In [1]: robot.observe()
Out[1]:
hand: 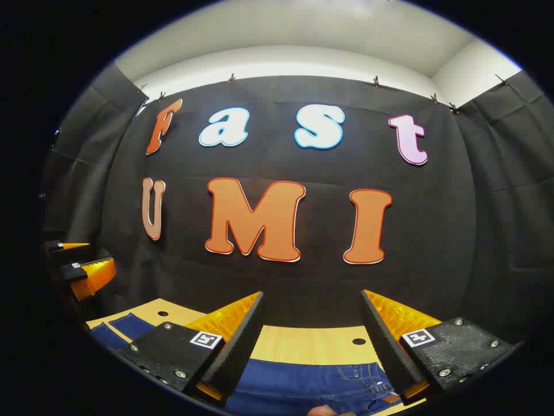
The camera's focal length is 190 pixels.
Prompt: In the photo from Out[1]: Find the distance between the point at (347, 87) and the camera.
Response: 73.5 centimetres

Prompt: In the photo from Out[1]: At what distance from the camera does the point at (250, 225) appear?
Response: 65.1 centimetres

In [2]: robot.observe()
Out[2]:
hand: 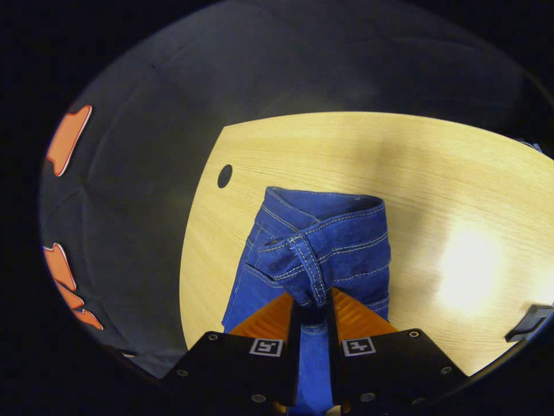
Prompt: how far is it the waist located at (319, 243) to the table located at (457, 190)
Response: 15.8 centimetres

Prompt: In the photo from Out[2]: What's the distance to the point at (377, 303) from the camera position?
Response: 13.2 centimetres

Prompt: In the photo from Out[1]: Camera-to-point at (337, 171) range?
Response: 66.2 centimetres

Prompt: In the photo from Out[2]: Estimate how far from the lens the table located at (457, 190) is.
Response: 11.9 centimetres

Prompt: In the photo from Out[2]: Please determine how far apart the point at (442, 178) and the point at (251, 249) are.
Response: 28.4 centimetres

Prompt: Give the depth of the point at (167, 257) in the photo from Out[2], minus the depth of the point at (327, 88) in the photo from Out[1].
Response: -25.8 centimetres

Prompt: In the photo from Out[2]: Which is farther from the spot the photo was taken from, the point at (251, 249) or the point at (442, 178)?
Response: the point at (251, 249)

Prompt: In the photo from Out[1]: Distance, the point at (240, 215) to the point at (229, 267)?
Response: 23.0 centimetres

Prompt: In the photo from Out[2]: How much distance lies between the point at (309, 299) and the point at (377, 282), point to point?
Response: 6.9 centimetres

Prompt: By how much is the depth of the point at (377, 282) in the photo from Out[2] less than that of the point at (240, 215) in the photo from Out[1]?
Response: 51.9 centimetres

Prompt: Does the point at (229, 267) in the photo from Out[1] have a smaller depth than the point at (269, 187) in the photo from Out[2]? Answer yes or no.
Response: no

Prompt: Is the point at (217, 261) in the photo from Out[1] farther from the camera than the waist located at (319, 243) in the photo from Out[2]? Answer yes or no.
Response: yes

